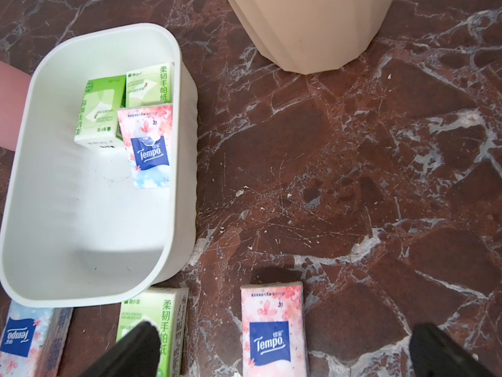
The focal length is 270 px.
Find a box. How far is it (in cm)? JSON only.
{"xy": [78, 209], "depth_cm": 29.6}
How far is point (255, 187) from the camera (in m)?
0.278
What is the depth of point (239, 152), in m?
0.290
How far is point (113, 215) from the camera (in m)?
0.291
